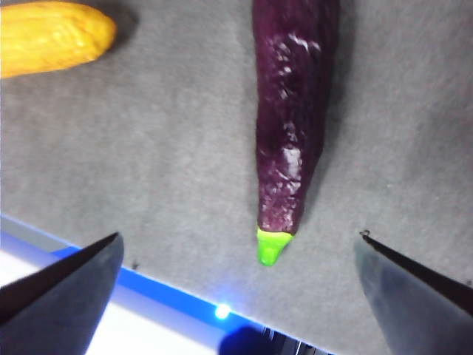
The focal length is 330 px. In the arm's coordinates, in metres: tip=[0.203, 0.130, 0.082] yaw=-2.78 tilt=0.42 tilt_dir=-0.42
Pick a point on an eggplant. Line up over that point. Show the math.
Eggplant: at (294, 31)
Where the gripper would land: (268, 218)
Offset right in the image ≈ 0.013 m
Offset up in the image ≈ 0.091 m
Image right, in the arm's axes = (cos(yaw), sin(yaw)) = (cos(-2.78), sin(-2.78)) = (-0.935, -0.354)
Image up, in the arm's axes = (-sin(yaw), cos(yaw)) = (0.354, -0.935)
Move = offset right × image right + offset up × image up = 0.013 × (-0.935, -0.354) + 0.091 × (0.354, -0.935) = (0.020, -0.090) m
Target = tip + move = (0.203, 0.130) + (0.020, -0.090) = (0.223, 0.040) m
Length of the move = √(0.020² + (-0.090)²) = 0.092 m
Already lined up (within 0.02 m)? 0.092 ≥ 0.02, so no
